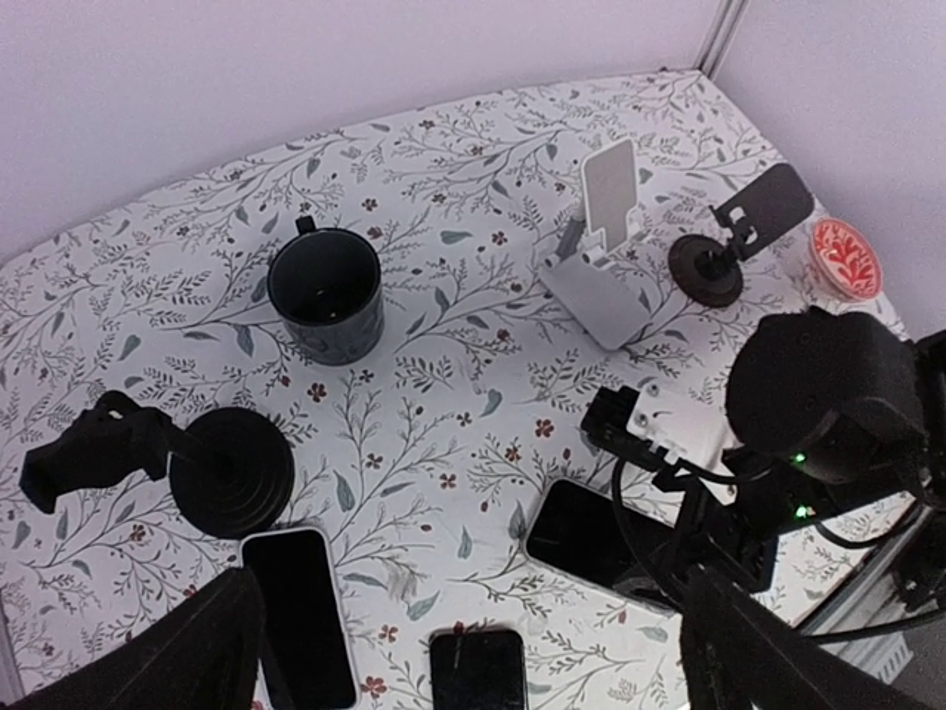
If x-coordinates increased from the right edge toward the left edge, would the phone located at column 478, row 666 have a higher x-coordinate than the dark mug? no
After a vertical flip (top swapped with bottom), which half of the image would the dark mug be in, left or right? left
